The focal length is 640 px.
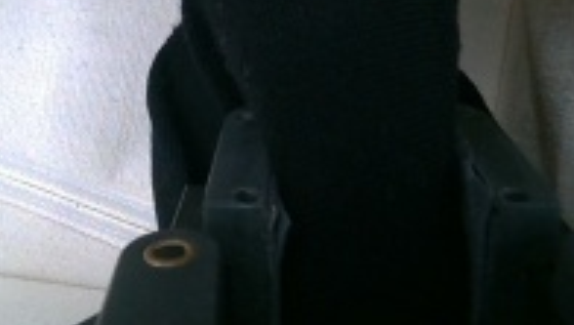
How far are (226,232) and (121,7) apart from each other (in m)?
0.10

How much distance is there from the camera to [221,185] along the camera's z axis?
82 mm

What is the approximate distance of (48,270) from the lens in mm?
168

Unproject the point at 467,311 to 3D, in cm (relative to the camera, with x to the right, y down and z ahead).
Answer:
(2.4, 2.0, 8.7)

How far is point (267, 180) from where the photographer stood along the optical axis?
84mm

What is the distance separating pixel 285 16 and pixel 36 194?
0.356 ft

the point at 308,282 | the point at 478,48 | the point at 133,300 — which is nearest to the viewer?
the point at 133,300

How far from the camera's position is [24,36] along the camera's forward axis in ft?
0.52

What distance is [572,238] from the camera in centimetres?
7.6

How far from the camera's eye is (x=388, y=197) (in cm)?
8.5

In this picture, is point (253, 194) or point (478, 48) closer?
point (253, 194)

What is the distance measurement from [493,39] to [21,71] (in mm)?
119

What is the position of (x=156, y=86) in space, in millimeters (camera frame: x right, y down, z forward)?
(-28, -16, 135)

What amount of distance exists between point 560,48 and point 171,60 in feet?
0.26

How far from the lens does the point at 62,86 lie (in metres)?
0.16

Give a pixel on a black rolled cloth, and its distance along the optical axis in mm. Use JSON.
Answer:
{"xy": [335, 118], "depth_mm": 83}

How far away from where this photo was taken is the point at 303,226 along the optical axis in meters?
0.09

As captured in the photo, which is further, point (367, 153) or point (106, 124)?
point (106, 124)
